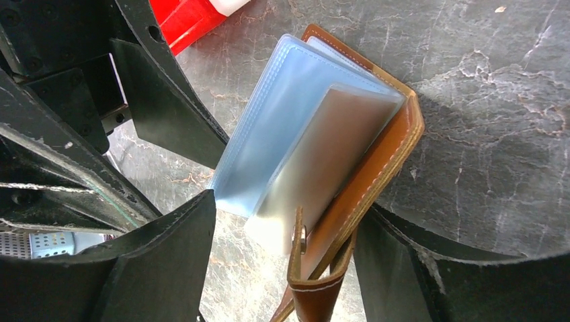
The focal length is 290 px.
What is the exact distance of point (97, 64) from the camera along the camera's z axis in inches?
5.93

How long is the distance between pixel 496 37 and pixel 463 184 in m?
0.06

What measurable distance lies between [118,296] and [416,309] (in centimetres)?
6.8

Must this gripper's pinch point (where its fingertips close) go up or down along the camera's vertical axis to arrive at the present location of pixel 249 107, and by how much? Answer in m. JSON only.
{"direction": "up", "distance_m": 0.041}

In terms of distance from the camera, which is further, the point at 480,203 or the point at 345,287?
the point at 345,287

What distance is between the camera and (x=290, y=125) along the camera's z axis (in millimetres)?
124

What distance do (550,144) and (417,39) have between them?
0.07 metres

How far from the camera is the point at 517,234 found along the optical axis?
112 mm

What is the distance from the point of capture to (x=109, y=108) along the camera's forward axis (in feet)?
0.55

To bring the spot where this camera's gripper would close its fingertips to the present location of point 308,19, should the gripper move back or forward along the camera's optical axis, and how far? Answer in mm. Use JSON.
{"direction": "forward", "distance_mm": 39}

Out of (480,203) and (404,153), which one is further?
(480,203)

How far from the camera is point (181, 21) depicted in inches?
9.15

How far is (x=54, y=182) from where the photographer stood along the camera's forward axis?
0.12 meters

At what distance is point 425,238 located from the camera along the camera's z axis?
0.278ft

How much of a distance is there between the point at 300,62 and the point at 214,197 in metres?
0.08

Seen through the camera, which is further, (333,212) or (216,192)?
(216,192)

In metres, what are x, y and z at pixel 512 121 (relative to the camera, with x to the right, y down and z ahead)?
(0.090, -0.016, 0.114)

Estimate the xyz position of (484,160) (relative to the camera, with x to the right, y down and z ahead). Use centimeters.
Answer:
(8.4, -0.1, 12.0)

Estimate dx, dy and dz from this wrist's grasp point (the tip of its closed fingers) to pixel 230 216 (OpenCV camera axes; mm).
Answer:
(-44, 30, 101)

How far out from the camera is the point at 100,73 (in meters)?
0.15

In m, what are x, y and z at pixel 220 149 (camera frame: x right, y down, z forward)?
(-0.033, -0.007, 0.151)

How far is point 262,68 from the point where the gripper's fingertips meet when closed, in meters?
0.11

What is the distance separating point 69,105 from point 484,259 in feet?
0.57

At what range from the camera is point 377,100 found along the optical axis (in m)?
0.11

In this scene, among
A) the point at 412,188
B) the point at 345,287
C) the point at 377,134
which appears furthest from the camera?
the point at 345,287

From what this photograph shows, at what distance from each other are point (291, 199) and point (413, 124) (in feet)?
0.19

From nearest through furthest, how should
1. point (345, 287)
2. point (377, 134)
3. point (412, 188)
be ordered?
point (377, 134), point (412, 188), point (345, 287)
